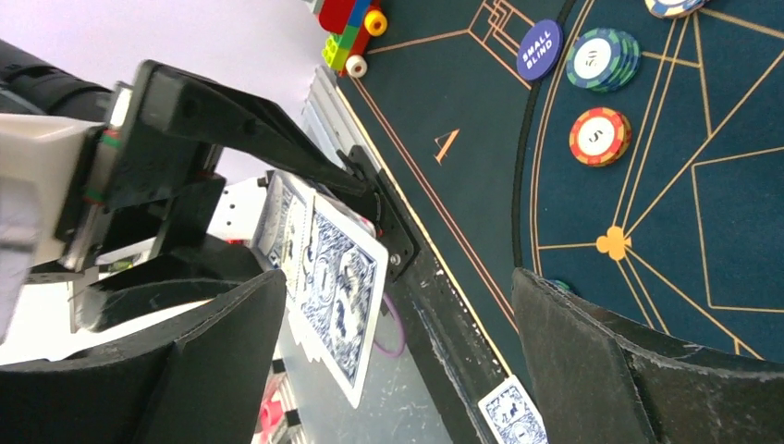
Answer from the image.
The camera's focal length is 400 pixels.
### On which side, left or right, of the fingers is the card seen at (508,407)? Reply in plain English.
My answer: right.

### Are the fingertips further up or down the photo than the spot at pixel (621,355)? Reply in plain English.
The fingertips are further up in the photo.

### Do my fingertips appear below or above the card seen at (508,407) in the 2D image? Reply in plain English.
The fingertips appear above the card seen at (508,407) in the 2D image.

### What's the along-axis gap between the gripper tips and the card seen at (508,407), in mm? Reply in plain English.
Approximately 51 mm.

